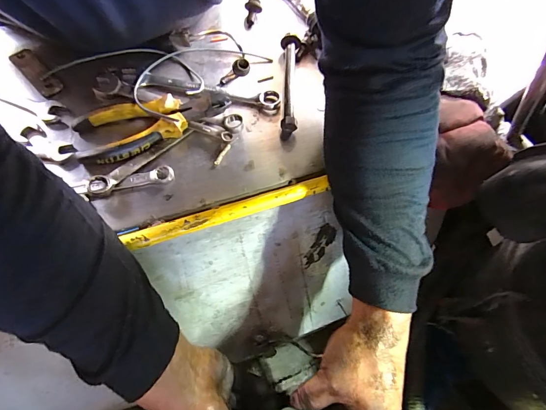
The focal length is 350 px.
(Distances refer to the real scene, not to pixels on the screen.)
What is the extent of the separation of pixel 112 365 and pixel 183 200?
0.149m

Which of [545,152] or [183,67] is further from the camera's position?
[183,67]

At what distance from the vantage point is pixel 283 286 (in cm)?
43.1

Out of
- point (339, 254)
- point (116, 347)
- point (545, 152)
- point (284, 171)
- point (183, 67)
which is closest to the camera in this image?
point (116, 347)

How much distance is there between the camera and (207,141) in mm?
362

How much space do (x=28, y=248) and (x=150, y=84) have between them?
0.747 feet

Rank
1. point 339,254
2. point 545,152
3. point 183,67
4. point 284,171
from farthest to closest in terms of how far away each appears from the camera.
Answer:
point 339,254, point 183,67, point 284,171, point 545,152

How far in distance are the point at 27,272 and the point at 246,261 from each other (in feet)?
0.710

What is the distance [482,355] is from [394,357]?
0.515 feet

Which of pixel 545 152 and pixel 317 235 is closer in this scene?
pixel 545 152

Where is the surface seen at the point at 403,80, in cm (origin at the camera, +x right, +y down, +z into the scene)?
(10.8, -10.5, 29.3)

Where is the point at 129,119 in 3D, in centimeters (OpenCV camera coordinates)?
(-15.5, -9.2, 35.7)

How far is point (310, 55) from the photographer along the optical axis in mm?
433

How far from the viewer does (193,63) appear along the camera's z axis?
407 mm

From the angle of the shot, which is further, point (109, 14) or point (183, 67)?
point (183, 67)

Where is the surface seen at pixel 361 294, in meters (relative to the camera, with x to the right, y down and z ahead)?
(0.080, 0.081, 0.329)

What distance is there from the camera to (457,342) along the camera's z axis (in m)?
0.550

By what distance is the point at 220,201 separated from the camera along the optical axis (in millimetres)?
338

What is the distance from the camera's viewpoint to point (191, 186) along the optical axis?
0.341 metres

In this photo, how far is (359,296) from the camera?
1.088 feet

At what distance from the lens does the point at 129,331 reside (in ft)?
0.860

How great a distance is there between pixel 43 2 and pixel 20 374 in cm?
34.0

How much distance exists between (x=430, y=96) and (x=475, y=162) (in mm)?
116
